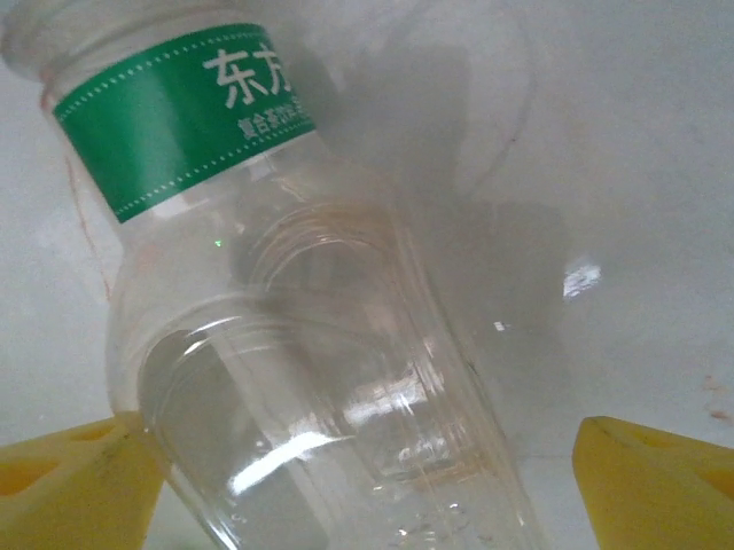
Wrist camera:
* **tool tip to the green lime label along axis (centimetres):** 2
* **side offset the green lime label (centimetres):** 3 to the left
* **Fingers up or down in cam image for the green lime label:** up
